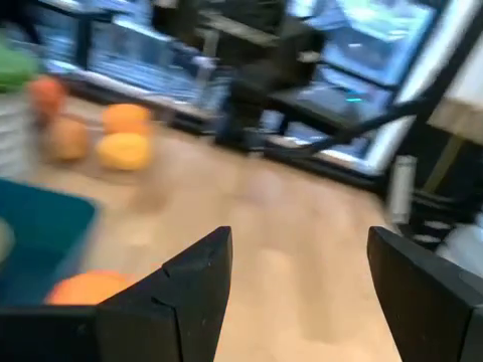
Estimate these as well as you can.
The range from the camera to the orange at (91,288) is 243 mm.
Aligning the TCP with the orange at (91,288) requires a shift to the left.
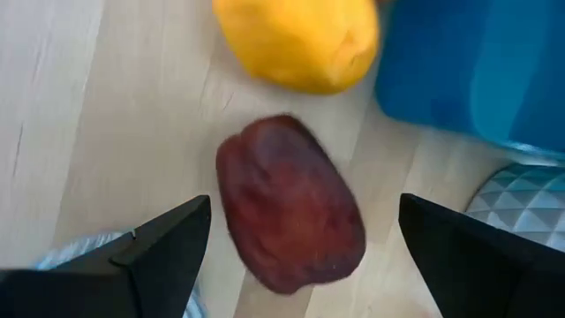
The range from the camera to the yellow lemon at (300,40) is 103 mm.
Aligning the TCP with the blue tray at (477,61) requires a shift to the right.
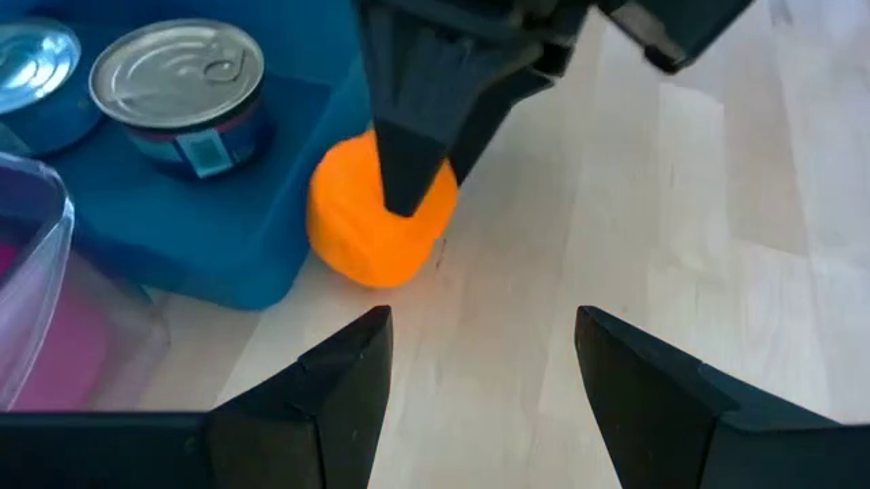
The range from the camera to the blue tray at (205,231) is 238 mm.
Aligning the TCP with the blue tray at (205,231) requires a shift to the left.
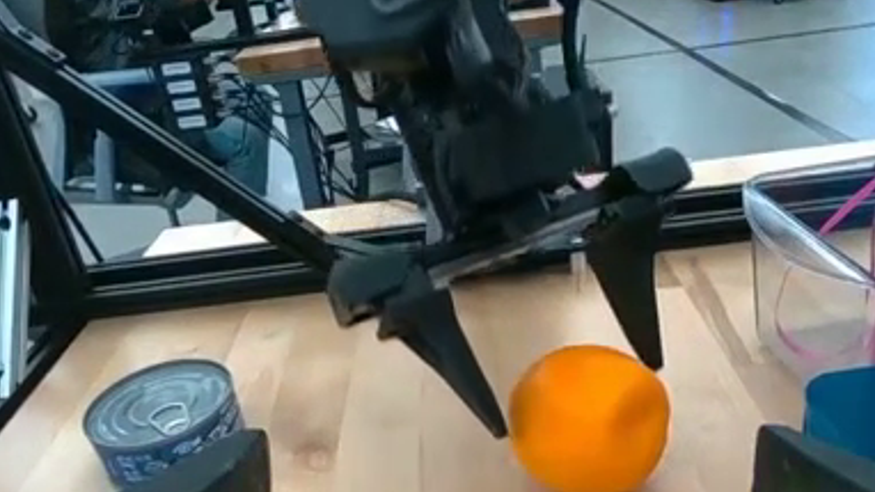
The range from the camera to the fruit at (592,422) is 335 mm.
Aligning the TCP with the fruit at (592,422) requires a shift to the right.
